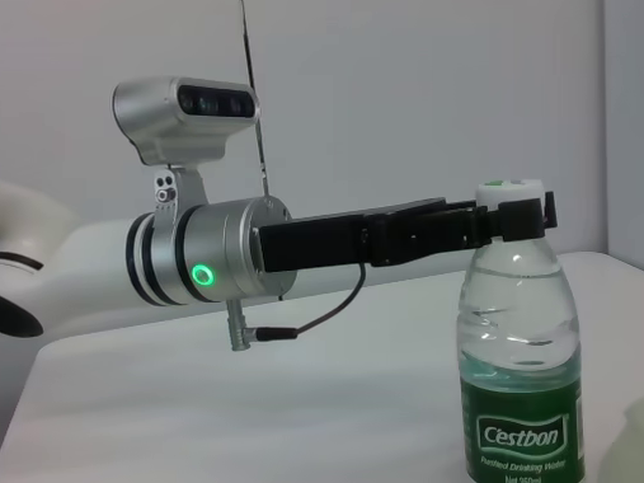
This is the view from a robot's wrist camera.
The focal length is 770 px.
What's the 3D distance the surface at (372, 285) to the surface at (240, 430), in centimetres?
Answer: 29.8 cm.
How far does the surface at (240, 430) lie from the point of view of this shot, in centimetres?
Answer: 52.7 cm.
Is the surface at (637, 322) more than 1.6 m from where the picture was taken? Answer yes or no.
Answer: No.
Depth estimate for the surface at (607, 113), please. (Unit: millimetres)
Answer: 780 mm.
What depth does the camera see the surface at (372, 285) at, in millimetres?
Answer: 791 mm.
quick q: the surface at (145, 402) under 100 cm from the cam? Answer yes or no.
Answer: Yes.
